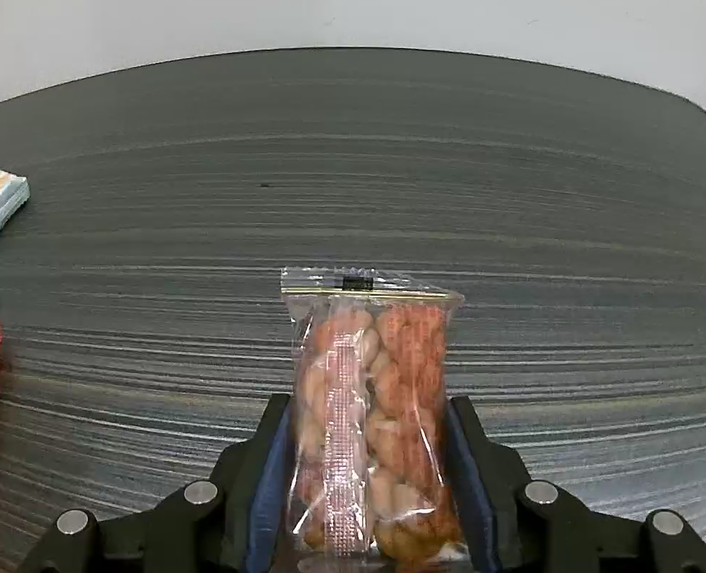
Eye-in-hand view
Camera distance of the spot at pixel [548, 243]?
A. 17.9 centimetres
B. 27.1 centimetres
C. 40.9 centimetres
A
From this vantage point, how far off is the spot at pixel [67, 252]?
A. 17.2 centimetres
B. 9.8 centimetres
A
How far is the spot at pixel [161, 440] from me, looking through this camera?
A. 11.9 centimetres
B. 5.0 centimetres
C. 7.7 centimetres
A
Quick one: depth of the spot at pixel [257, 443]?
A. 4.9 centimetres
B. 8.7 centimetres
B
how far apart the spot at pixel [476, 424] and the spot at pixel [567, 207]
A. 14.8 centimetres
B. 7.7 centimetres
A
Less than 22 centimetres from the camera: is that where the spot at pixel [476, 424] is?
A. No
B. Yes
B
